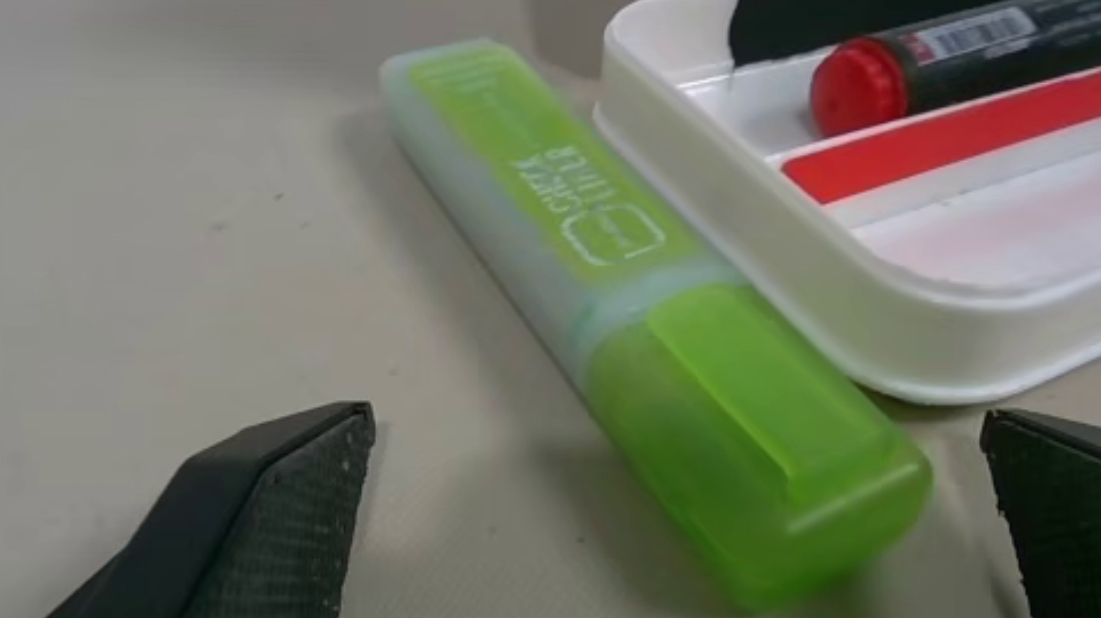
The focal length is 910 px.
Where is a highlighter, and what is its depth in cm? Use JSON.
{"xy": [648, 353], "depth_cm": 10.6}
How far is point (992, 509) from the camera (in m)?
0.107
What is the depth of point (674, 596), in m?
0.097
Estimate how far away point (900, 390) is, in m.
0.113
